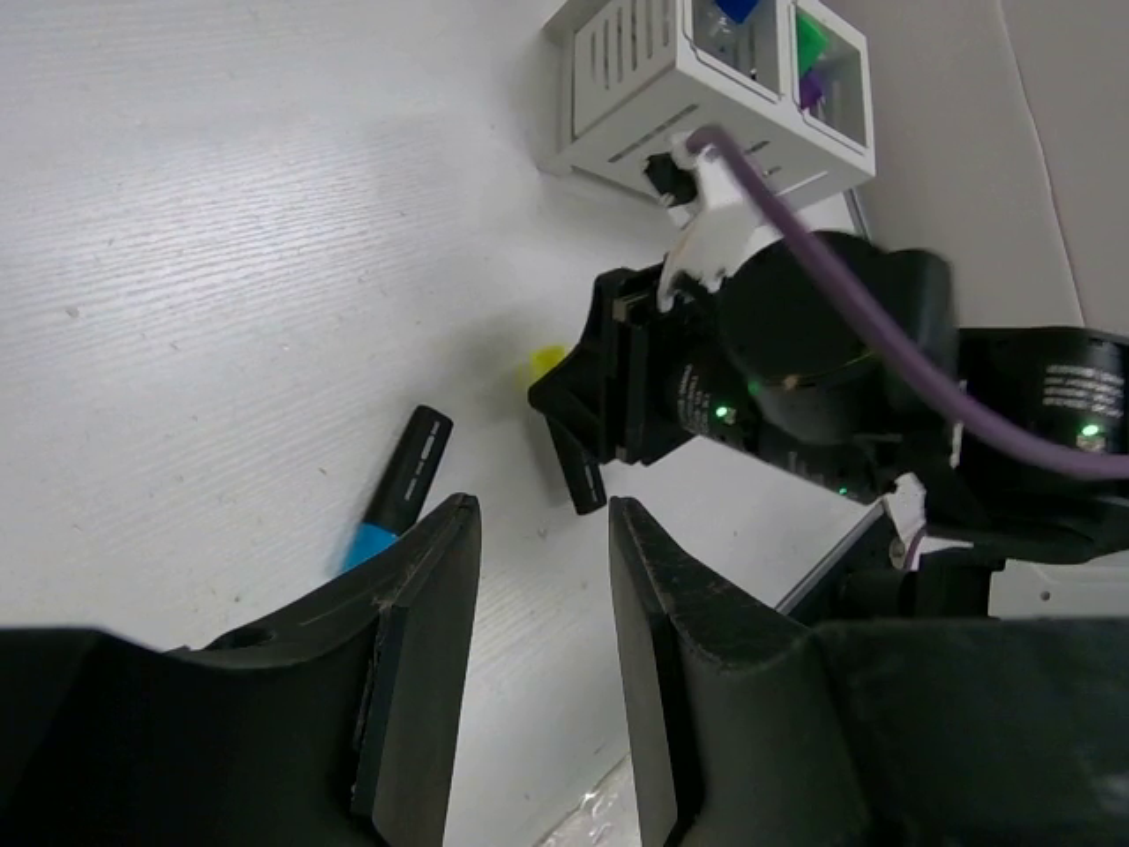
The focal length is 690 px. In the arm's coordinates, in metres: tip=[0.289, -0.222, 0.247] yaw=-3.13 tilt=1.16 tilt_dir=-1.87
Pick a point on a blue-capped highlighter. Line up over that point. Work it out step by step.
Blue-capped highlighter: pixel (410, 475)
Where the gripper would land: (282, 535)
Error right in the image ~ 0.059 m
Error up in the image ~ 0.031 m
Image right, in the arm's axes = (cos(yaw), sin(yaw)) = (cos(-3.13), sin(-3.13)) = (-1.000, -0.012)
Image up, in the arm's axes = (-sin(yaw), cos(yaw)) = (0.012, -1.000)
Move = error right * image right + error up * image up = 0.059 * (-1.000, -0.012) + 0.031 * (0.012, -1.000) = (-0.059, -0.032) m
Goal = tip + move = (0.289, -0.222) + (-0.059, -0.032) = (0.230, -0.254) m
Length of the move = sqrt((-0.059)**2 + (-0.032)**2) = 0.067 m
Lined up before the move (within 0.02 m)? 0.067 >= 0.02, so no
